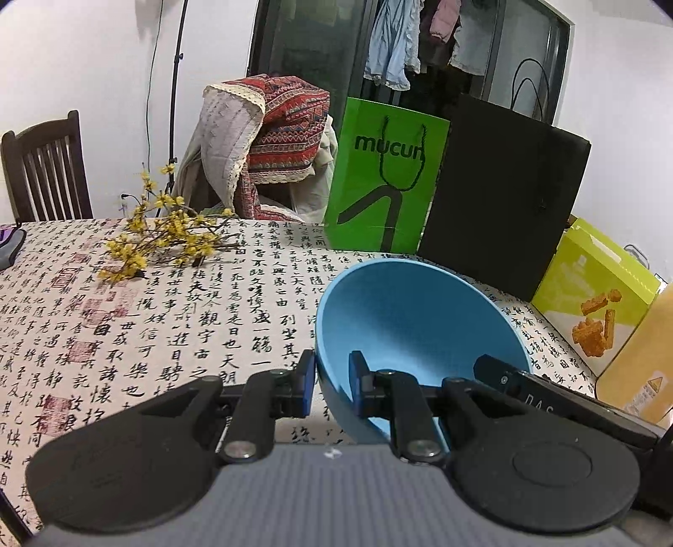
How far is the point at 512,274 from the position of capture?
54.8 centimetres

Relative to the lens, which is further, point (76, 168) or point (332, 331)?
point (76, 168)

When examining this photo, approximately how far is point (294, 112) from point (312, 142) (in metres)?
0.125

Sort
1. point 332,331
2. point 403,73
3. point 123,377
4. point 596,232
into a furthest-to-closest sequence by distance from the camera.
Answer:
point 403,73, point 596,232, point 123,377, point 332,331

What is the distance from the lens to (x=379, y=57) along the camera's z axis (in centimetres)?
211.5

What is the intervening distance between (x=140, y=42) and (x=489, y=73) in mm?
2314

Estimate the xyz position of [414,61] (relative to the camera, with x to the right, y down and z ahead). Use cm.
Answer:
(65.9, -178.8, 205.9)

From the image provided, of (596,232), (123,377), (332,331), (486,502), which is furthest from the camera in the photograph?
(596,232)

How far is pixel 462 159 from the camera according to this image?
0.506 metres

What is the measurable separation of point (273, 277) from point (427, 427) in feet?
1.435

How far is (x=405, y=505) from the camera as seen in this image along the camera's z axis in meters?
0.043

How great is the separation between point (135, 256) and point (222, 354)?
0.715ft

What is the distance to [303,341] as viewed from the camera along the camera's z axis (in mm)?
382

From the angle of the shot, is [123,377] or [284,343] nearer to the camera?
[123,377]

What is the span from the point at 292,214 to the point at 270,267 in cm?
64.1

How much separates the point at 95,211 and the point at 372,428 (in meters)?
1.531

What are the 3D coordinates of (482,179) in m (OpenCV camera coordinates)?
(0.269, -0.183, 0.505)

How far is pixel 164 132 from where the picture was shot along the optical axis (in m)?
1.421

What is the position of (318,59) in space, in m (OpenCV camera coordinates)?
(-0.098, -1.376, 1.619)

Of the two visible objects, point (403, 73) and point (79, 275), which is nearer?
point (79, 275)

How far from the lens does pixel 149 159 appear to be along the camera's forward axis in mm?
1517

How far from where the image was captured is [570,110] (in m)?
1.828

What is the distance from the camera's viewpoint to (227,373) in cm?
31.9
